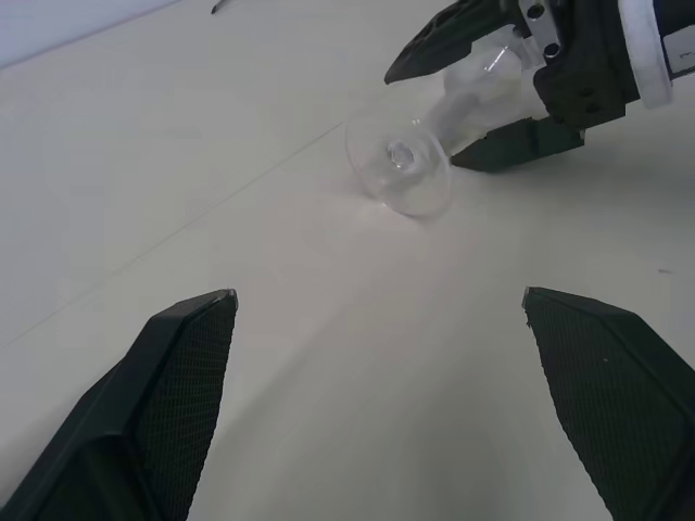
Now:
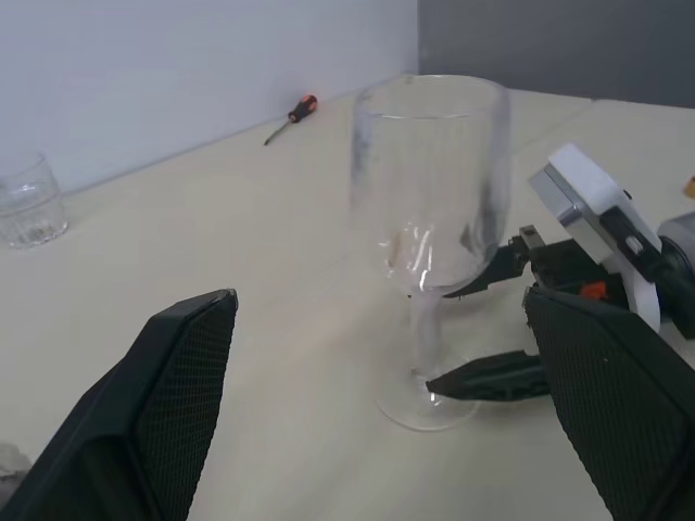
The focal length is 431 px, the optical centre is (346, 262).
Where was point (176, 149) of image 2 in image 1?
[106, 21]
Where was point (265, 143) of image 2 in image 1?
[213, 11]
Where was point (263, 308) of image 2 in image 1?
[220, 209]
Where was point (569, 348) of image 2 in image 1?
on the gripper
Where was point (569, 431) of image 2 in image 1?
on the gripper
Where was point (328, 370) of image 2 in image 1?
[302, 280]
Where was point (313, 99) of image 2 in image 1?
out of view
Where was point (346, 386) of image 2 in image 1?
[325, 299]
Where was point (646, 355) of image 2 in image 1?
on the gripper
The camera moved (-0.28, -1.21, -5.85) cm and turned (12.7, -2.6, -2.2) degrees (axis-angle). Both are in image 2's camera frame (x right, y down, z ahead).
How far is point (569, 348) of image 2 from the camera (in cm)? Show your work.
Same point in image 1: it moves with the camera, so can't triangulate
Depth: about 8.3 cm
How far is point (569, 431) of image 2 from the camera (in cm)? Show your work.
Same point in image 1: it moves with the camera, so can't triangulate
Depth: about 8.3 cm
